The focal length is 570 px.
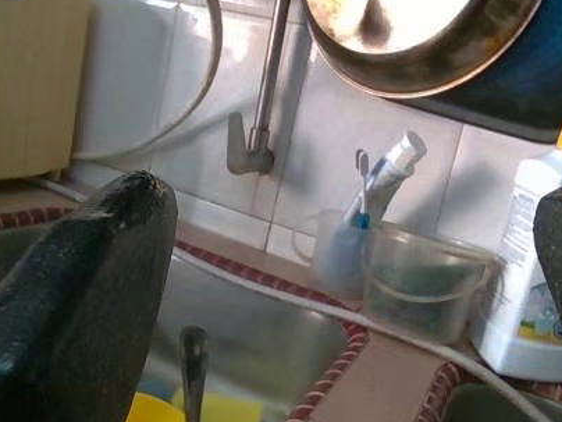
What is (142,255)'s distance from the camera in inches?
3.29

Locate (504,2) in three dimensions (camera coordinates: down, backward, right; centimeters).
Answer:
(-18.7, -47.8, 20.0)

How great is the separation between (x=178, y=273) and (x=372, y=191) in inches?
9.78

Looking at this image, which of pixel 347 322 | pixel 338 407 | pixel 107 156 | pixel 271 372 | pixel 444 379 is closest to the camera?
pixel 338 407

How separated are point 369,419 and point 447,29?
33.7cm

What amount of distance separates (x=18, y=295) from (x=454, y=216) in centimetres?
58.7

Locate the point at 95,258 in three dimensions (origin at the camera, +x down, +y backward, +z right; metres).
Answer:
(0.006, -0.069, -0.022)

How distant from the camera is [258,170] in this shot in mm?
667

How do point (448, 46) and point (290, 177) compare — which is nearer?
point (448, 46)

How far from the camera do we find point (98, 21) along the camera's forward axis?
2.559 ft

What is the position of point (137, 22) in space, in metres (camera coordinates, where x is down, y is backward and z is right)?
(-0.256, -0.753, -0.196)

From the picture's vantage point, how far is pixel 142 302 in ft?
0.276

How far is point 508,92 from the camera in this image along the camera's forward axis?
523mm

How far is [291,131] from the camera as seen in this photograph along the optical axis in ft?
2.220

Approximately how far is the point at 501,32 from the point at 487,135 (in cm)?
12.4

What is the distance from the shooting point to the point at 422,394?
0.450 metres

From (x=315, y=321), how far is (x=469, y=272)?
16.7 centimetres

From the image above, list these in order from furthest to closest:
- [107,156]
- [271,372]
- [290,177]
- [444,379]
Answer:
[107,156] → [290,177] → [271,372] → [444,379]

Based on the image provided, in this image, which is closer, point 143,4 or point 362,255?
point 362,255

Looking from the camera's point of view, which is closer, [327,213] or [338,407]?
[338,407]

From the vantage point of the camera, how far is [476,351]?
53.7cm

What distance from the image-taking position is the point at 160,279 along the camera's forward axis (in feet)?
0.308

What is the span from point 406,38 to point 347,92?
132mm
